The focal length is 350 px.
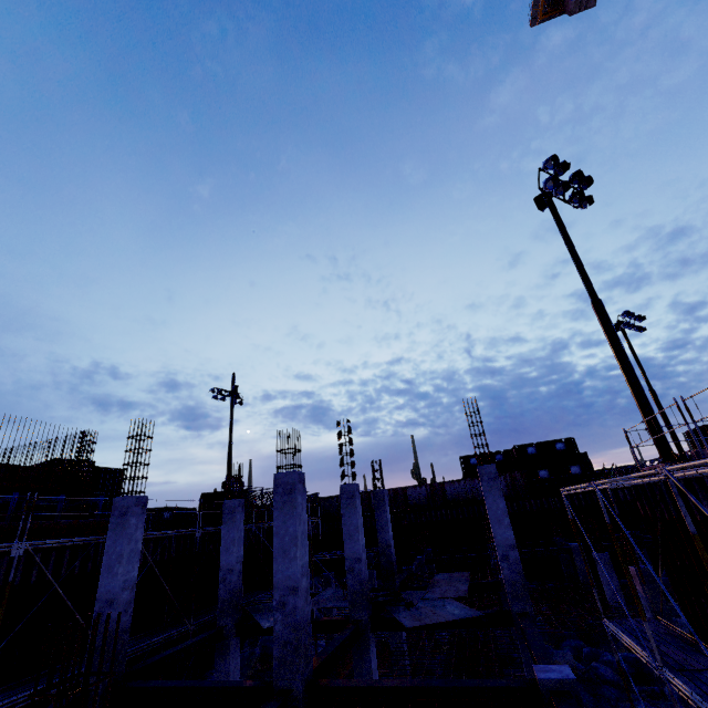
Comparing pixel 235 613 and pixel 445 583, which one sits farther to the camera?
pixel 445 583

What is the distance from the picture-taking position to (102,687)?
814cm

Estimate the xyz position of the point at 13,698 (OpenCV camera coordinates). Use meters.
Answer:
(-9.45, 9.57, 9.84)

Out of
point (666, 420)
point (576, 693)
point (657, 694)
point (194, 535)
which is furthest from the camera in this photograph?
point (666, 420)

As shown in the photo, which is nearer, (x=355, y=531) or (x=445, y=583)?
(x=355, y=531)

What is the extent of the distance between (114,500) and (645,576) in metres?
18.7

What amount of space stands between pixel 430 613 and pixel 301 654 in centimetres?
559

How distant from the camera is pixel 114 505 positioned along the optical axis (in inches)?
389

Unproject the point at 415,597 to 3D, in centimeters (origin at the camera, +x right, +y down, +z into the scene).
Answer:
(227, 903, 1311)

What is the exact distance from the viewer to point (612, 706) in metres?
12.4

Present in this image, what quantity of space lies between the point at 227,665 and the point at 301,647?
7312 millimetres

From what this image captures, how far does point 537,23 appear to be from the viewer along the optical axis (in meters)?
39.6

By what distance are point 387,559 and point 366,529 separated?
20.8 meters

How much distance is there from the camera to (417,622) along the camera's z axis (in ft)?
34.0

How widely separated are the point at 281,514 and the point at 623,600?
744 inches

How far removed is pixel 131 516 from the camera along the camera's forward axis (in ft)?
31.9

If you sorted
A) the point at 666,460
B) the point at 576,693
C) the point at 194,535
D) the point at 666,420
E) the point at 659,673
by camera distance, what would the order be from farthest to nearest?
the point at 666,420 → the point at 194,535 → the point at 666,460 → the point at 659,673 → the point at 576,693

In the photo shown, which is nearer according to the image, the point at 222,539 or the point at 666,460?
the point at 666,460

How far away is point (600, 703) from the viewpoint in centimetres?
1258

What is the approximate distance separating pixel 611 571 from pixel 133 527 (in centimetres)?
2134

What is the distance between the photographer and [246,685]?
745 centimetres

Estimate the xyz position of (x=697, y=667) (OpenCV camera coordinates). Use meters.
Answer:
(7.54, 6.88, 7.77)

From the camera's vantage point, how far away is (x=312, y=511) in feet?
118
